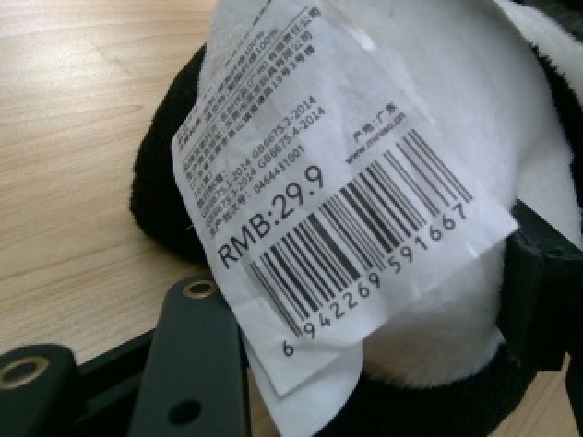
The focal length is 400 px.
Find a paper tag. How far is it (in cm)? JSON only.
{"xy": [342, 214], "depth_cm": 7.0}
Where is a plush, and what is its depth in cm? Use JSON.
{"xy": [497, 76], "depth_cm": 8.0}
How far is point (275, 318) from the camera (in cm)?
7.4
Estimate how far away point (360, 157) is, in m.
0.07
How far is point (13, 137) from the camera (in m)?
0.17
